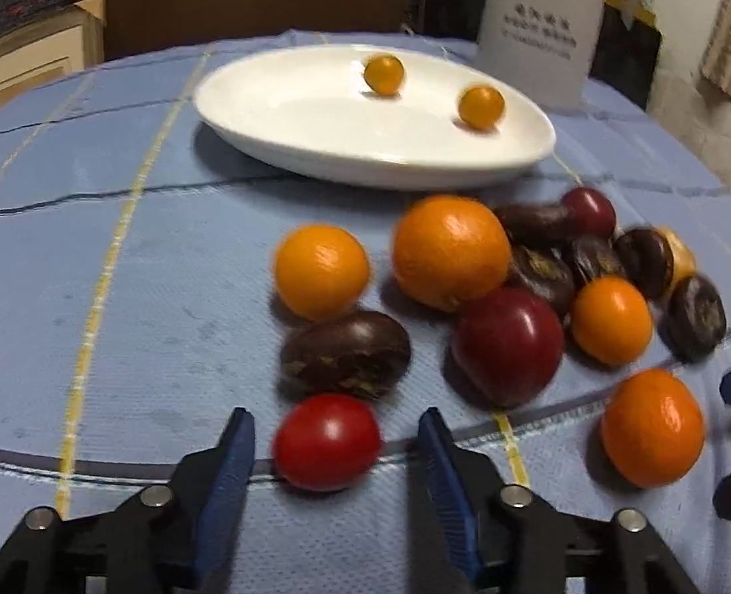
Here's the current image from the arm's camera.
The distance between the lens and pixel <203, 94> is 23.8 cm.
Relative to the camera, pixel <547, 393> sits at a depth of 14.9 cm.
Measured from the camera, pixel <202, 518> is 6.8 cm away.
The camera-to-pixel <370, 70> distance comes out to 30.4 cm.
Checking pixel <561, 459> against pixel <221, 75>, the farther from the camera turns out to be pixel <221, 75>.
